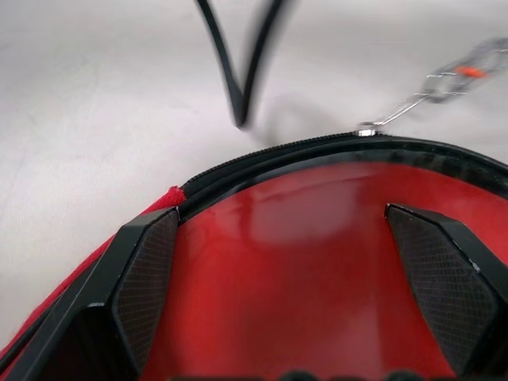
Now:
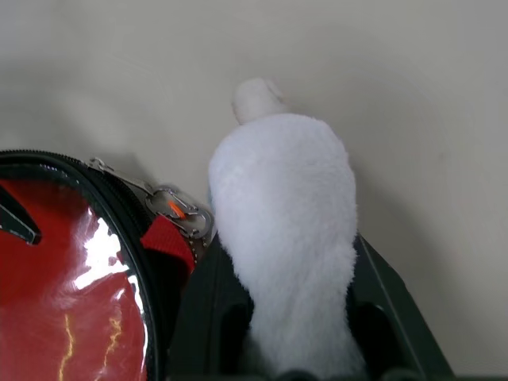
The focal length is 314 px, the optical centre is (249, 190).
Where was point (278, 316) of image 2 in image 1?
out of view
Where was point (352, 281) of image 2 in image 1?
out of view
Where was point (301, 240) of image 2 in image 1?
out of view
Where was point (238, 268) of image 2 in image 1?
out of view
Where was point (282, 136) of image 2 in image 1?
out of view
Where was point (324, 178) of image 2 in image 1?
out of view
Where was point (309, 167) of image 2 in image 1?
out of view
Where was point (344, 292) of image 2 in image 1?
out of view
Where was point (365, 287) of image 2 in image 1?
on the gripper
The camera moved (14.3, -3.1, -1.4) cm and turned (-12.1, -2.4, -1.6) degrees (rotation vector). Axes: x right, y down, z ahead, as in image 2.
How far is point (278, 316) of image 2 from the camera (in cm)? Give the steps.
Same point in image 1: out of view, so can't triangulate
Estimated depth: about 5.9 cm
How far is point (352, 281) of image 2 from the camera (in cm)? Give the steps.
Same point in image 1: out of view, so can't triangulate
Estimated depth: about 6.2 cm
